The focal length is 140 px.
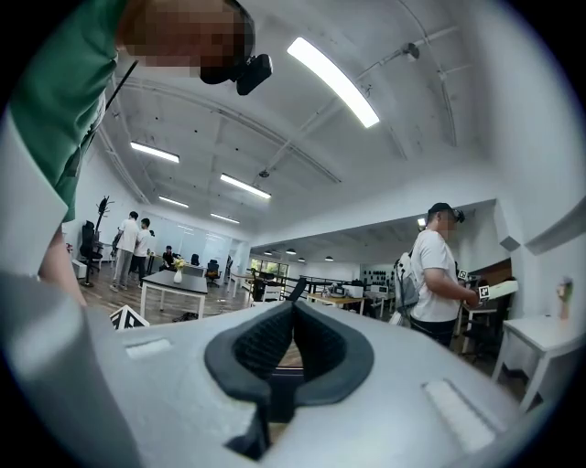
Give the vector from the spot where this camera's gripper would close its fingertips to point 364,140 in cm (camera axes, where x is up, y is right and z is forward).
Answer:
(175.6, 129.9, 194.9)

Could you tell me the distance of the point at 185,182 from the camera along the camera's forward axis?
176.62 inches

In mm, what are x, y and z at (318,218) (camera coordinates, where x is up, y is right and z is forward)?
(413, 646, 3601)

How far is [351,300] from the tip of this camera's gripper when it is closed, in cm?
312.6

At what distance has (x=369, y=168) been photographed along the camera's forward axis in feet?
8.645

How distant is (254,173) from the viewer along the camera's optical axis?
3.765m

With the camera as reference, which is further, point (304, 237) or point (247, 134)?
point (304, 237)

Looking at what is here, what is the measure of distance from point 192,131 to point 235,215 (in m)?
4.424

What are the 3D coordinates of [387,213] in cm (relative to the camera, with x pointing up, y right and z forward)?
(35.8, 167.2, 215.8)

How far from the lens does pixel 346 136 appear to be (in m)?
2.090

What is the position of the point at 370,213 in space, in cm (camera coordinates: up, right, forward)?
(39.0, 148.2, 244.8)

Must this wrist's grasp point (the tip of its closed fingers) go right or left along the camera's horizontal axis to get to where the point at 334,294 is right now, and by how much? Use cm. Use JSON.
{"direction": "right", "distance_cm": 86.4}

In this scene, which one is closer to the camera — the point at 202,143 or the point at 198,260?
the point at 202,143

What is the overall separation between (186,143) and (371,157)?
447.1cm

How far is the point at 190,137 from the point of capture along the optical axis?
2.488 meters

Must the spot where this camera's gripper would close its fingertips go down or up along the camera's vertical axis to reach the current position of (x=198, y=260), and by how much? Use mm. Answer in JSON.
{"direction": "down", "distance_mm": 1095}

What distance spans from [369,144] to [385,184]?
2.654 feet

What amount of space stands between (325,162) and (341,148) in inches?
19.55

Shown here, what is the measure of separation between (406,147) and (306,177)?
8.103 feet

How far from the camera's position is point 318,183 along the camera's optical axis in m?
3.789

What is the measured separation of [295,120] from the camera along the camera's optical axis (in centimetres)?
192.0

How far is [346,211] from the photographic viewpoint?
9.596 ft

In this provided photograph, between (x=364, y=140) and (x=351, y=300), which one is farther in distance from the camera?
(x=351, y=300)

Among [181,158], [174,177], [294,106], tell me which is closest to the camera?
[294,106]

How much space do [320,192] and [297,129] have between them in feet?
6.436

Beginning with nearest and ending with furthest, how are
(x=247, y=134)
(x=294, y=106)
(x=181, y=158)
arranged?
(x=294, y=106) → (x=247, y=134) → (x=181, y=158)

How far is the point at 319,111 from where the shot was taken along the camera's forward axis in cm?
141.4
